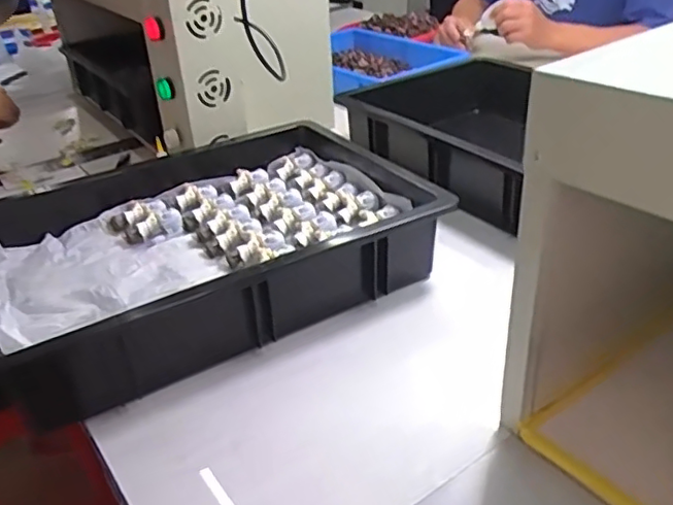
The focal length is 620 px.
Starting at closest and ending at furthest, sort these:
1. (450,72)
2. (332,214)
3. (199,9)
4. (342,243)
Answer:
(342,243)
(332,214)
(199,9)
(450,72)

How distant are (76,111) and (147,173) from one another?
1.934 ft

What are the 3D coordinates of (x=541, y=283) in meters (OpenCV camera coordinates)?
(0.137, 0.021, 0.419)

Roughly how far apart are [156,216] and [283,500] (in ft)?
1.281

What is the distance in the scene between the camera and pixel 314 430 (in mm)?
492

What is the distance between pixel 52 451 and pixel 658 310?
3.406 feet

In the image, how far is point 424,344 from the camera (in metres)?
0.583

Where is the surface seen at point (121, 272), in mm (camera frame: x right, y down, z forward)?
(-226, 21, 651)

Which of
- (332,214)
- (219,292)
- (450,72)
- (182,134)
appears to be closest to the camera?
(219,292)

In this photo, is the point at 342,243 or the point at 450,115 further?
the point at 450,115

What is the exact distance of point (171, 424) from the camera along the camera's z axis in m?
0.509

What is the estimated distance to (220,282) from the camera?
0.515m

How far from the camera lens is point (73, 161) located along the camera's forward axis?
3.393ft

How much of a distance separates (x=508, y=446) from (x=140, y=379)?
298 mm

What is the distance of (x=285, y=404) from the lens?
20.26 inches

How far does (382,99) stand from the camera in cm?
100.1

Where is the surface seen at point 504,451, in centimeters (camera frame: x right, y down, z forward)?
(12.4, 14.8, 46.4)

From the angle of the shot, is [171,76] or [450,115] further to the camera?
[450,115]

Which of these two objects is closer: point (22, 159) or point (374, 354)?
point (374, 354)

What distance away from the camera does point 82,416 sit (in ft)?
1.674

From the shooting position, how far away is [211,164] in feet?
2.570

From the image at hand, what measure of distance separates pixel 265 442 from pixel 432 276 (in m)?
0.273

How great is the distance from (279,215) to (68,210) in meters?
0.243
